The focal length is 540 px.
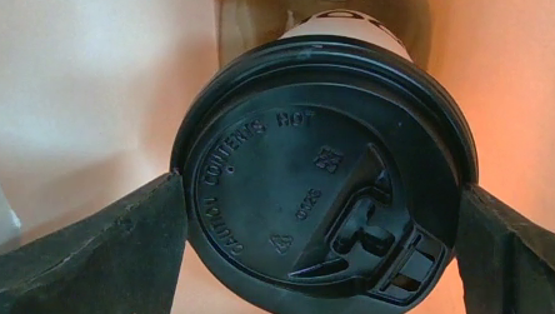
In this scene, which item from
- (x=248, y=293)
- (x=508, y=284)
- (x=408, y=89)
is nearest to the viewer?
(x=508, y=284)

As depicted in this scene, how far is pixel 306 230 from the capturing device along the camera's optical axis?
14.4 centimetres

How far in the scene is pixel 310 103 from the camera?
0.434ft

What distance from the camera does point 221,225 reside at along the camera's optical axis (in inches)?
5.80

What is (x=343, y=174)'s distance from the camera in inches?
5.40

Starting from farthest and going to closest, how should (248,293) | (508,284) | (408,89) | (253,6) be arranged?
(253,6) > (248,293) > (408,89) > (508,284)

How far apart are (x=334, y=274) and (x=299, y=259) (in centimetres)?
1.0

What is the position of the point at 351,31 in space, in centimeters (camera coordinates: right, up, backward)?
(2.3, 3.8, -15.9)

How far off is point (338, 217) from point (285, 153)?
0.86 inches

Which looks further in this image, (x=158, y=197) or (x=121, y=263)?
(x=158, y=197)

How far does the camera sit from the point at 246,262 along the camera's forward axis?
15.0 centimetres

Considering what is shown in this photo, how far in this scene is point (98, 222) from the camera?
0.114 meters

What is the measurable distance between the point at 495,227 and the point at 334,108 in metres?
0.048

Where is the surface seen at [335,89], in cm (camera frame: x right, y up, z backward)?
(1.4, 1.7, -13.0)

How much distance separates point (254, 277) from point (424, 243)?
47 mm

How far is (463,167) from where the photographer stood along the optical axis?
5.29 inches

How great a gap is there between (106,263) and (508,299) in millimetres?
74

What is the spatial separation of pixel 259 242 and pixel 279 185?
0.68 inches

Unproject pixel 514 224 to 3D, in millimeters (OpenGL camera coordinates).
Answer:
(47, -13, -102)

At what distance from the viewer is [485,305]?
4.31 inches

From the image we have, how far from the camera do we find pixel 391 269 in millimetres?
143

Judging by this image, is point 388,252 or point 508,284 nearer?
point 508,284

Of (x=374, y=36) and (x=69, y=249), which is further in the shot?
(x=374, y=36)
